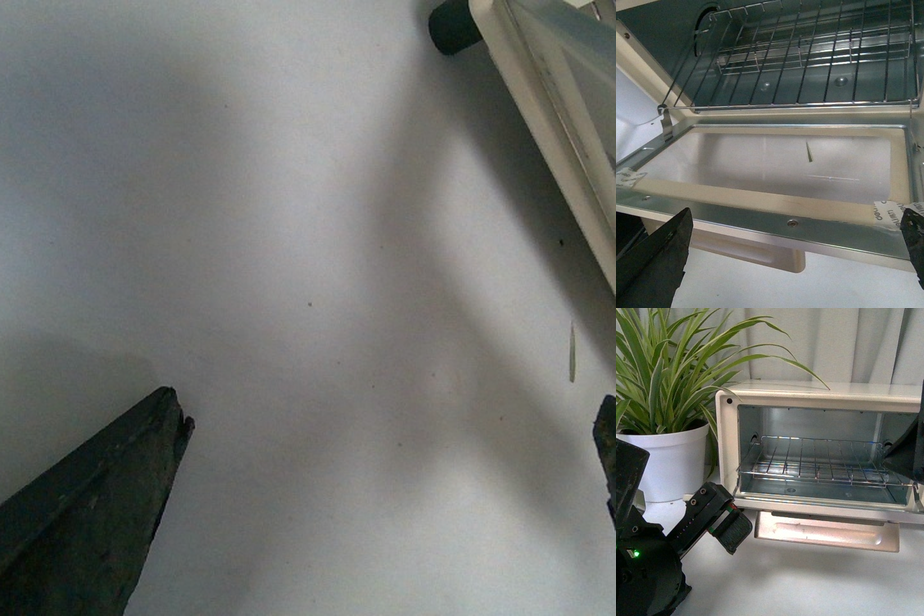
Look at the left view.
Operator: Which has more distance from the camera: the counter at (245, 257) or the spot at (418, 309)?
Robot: The spot at (418, 309)
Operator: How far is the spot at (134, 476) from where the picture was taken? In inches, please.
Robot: 3.2 in
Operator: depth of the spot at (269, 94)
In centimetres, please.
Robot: 13.5 cm
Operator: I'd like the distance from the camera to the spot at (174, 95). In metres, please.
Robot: 0.114 m
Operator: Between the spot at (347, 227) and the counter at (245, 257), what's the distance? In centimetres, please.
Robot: 3.9 cm
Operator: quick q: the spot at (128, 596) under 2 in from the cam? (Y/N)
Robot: N
